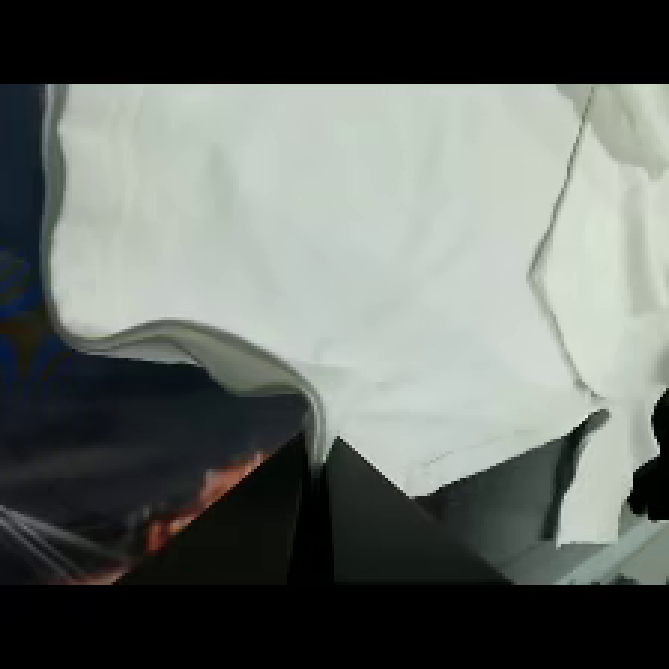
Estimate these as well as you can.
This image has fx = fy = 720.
**how much behind the spot at x=661, y=434 is the spot at x=640, y=562
Reply in plain English.**
That's about 0.114 m.

**how much behind the spot at x=577, y=545 is the spot at x=622, y=533
Reply in plain English.**
That's about 0.099 m.

**Give me the range from the camera to the spot at x=640, y=497. Reply in plain English.**
I'd estimate 0.752 m.

**For this image, determine the depth of the spot at x=625, y=509. Reply in plain English.**
Close to 0.727 m.

**Estimate how far the spot at x=622, y=533 lies from the spot at x=661, y=434 in the physical scene. Reply in plain English.**
It's about 0.107 m.

